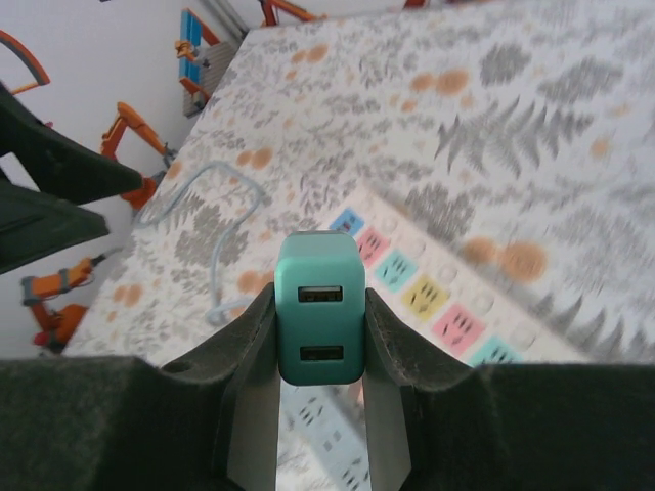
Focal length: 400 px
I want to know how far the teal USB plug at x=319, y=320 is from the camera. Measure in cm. Around 10.7 centimeters.
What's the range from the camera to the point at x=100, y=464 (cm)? The depth is 3.0 centimeters.
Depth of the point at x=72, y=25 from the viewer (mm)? Around 649 millimeters.
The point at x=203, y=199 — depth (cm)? The camera is 66.2 centimeters from the point at x=203, y=199.
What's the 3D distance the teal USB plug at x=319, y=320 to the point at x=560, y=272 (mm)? Just about 319 millimeters.
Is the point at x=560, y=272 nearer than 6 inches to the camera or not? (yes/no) No
